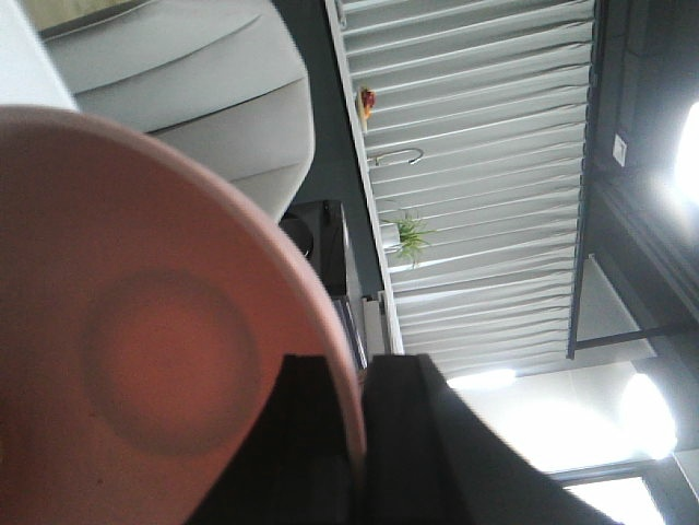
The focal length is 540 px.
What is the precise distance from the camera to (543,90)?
11.850 ft

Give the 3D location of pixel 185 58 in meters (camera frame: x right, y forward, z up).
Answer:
(-0.263, 0.886, 0.312)

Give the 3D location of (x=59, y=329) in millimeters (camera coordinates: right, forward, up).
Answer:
(-85, 161, -24)

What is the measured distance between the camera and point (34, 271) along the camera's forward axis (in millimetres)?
152

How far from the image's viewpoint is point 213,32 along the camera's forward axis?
0.87m

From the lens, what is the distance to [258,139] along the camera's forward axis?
1.02 m

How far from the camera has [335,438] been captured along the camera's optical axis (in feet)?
0.29

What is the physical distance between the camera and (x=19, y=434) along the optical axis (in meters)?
0.16

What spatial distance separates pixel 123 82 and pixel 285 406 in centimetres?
90.7

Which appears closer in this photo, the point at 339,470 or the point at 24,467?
the point at 339,470

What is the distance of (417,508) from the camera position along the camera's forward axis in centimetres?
7.6

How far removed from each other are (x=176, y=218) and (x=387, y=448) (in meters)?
0.08

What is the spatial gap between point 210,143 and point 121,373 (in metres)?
0.89

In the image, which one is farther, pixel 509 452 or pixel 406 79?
pixel 406 79

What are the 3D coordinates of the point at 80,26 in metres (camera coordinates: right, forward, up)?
(-0.365, 0.746, 0.306)

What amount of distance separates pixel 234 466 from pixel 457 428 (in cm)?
3.6

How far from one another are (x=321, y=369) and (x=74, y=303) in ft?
0.30

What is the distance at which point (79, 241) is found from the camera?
14.7 centimetres

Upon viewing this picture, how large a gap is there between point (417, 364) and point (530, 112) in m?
3.91

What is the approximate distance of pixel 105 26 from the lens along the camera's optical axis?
0.75 m

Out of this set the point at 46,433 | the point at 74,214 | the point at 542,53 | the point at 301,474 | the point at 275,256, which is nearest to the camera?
the point at 301,474

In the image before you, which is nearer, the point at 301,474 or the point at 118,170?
the point at 301,474

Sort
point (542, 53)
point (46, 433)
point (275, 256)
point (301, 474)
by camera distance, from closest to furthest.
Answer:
point (301, 474) < point (275, 256) < point (46, 433) < point (542, 53)
